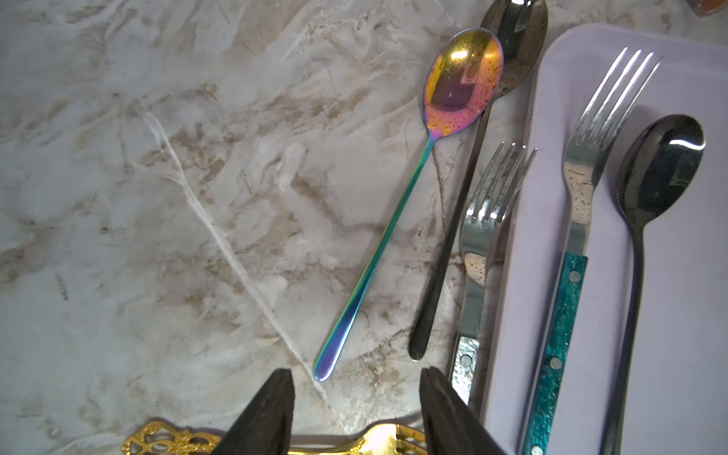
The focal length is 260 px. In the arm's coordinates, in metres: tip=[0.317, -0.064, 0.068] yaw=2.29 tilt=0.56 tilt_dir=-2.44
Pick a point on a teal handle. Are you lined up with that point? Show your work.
Teal handle: pixel (332, 348)
Spot straight below the gripper: (359, 336)
Gap right in the image ≈ -0.016 m
Gap up in the image ≈ -0.006 m
Image right, in the arm's axes = (cos(yaw), sin(yaw)) = (cos(2.29), sin(2.29)) = (-0.659, 0.752)
Image up, in the arm's axes = (-sin(yaw), cos(yaw)) = (-0.752, -0.659)
Move = gap right * image right + gap up * image up = -0.016 * (-0.659, 0.752) + (-0.006) * (-0.752, -0.659) = (0.015, -0.008) m
New position = tip + move = (0.317, -0.064) + (0.015, -0.008) = (0.332, -0.072) m
Length of the move = sqrt(0.015^2 + (-0.008)^2) = 0.017 m
Lined up (within 0.02 m)? 0.017 < 0.02, so yes
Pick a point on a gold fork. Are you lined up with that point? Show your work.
Gold fork: pixel (160, 438)
Spot straight below the gripper: (359, 336)
Gap right in the image ≈ -0.118 m
Gap up in the image ≈ -0.055 m
Image right, in the arm's axes = (cos(yaw), sin(yaw)) = (cos(2.29), sin(2.29)) = (-0.659, 0.752)
Image up, in the arm's axes = (-sin(yaw), cos(yaw)) = (-0.752, -0.659)
Move = gap right * image right + gap up * image up = -0.118 * (-0.659, 0.752) + (-0.055) * (-0.752, -0.659) = (0.119, -0.052) m
New position = tip + move = (0.317, -0.064) + (0.119, -0.052) = (0.436, -0.116) m
Length of the move = sqrt(0.119^2 + (-0.052)^2) = 0.130 m
Lined up (within 0.02 m)? 0.130 >= 0.02, so no
